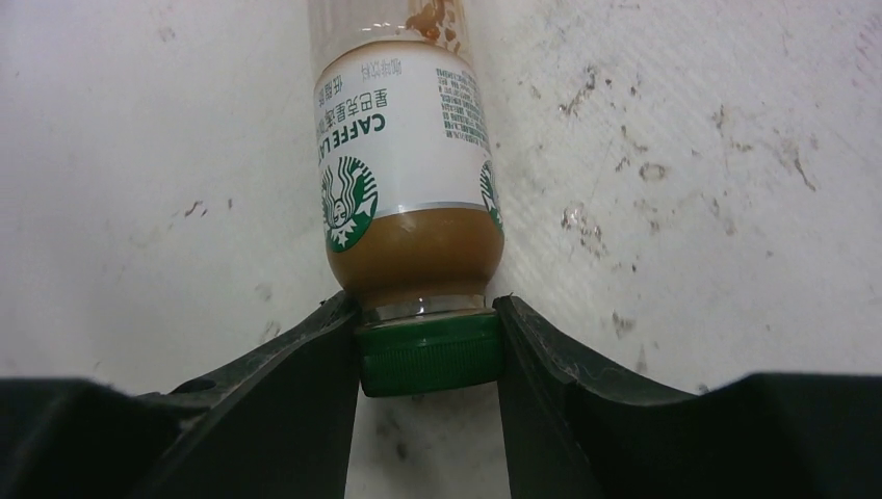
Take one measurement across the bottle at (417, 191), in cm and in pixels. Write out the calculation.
Real span ≈ 4.7 cm
Opposite edges: (321, 200), (493, 184)
Span in the image = √((493 − 321)² + (200 − 184)²) = 173 px
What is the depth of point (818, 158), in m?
0.155
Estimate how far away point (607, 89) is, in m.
0.169
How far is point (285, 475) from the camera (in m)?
0.071
